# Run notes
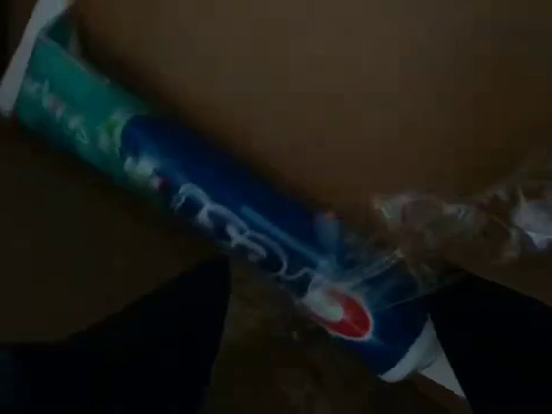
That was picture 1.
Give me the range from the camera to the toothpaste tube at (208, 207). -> Somewhere near 12.8 cm.
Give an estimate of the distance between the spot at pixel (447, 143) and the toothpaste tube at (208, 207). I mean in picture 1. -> About 8.0 cm, straight-line.
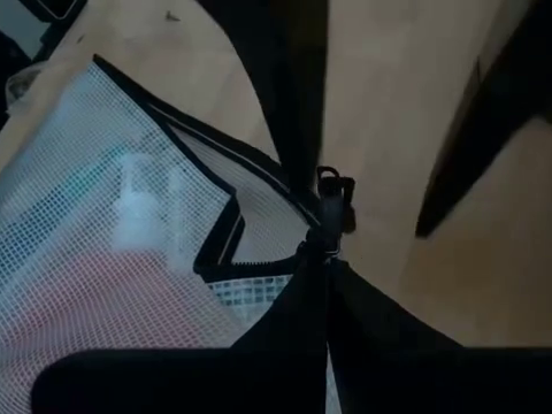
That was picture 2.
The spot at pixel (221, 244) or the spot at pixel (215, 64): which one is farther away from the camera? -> My answer is the spot at pixel (215, 64).
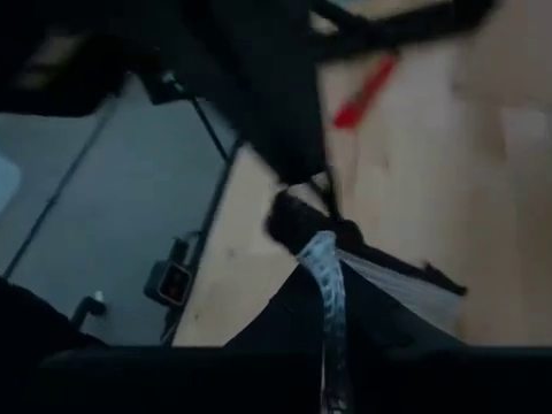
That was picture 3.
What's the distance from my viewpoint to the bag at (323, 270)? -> Roughly 9.0 cm.
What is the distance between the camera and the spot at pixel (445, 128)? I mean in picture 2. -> That's 24.0 cm.
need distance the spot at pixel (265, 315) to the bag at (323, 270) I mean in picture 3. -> Best guess: 2.5 cm.
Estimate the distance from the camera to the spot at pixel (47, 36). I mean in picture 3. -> It's 11.9 cm away.
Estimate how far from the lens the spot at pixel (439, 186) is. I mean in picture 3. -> Its depth is about 42.7 cm.
